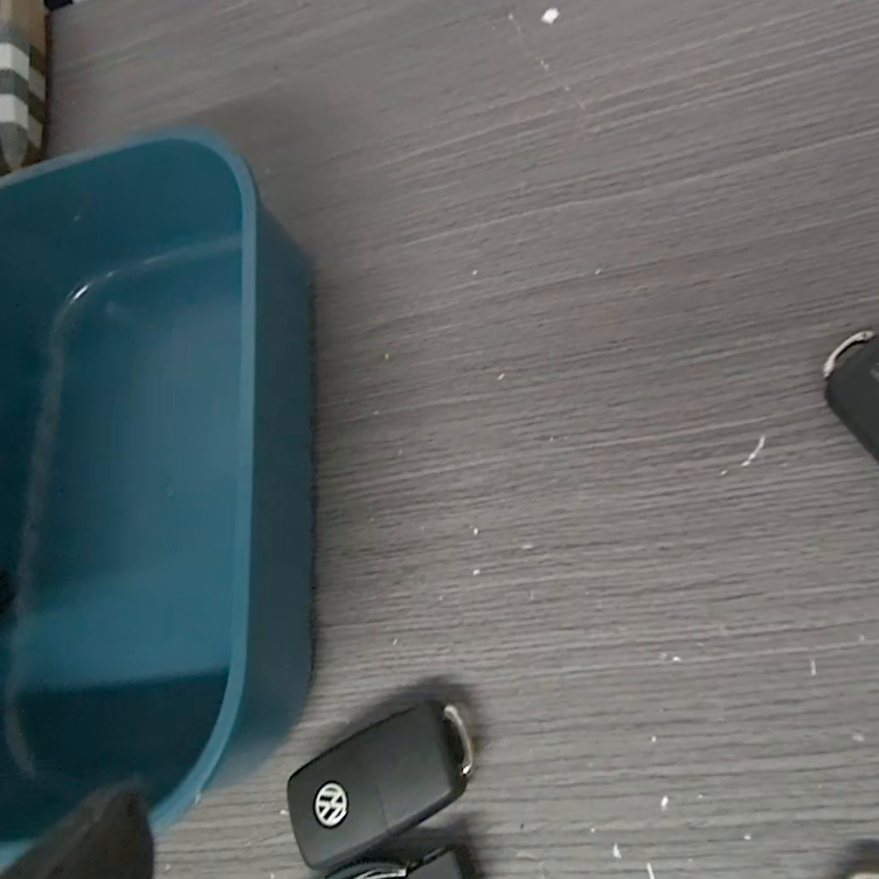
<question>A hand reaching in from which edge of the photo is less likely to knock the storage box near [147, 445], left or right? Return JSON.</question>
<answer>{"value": "right"}</answer>
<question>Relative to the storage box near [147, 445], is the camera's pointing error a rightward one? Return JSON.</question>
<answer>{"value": "yes"}</answer>
